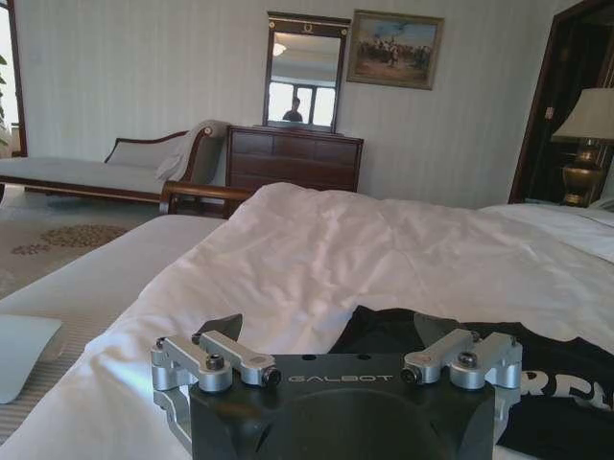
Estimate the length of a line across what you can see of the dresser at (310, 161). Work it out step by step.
Physical size ≈ 111.9 cm
Edge pixels: (226, 156), (359, 165)
Size in pixels = √((359 − 226)² + (165 − 156)²) = 133 px
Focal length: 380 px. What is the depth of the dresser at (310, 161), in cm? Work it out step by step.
Depth = focal length × physical size ÷ size in pixels = 380 × 111.9 ÷ 133 = 319.7 cm
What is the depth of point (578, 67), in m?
3.089
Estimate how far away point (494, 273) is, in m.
0.845
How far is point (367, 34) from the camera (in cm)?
332.4
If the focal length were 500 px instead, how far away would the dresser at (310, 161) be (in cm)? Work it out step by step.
Depth = focal length × physical size ÷ size in pixels = 500 × 111.9 ÷ 133 = 420.7 cm
